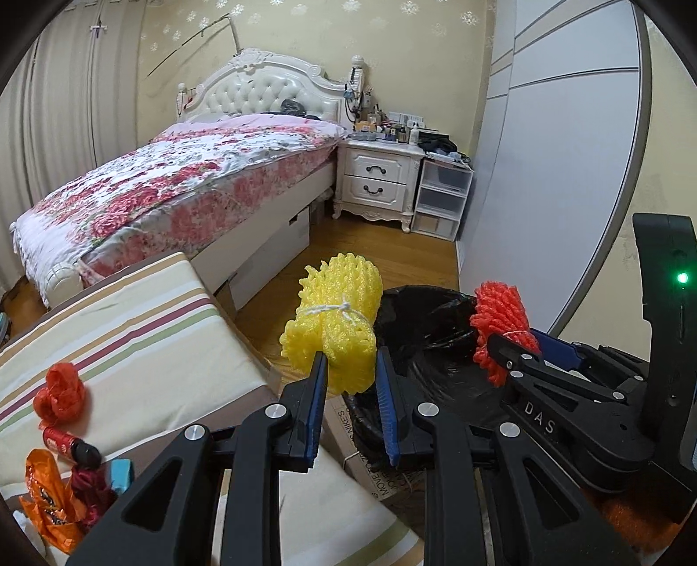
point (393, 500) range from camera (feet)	1.2
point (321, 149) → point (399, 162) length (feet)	1.6
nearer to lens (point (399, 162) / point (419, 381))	point (419, 381)
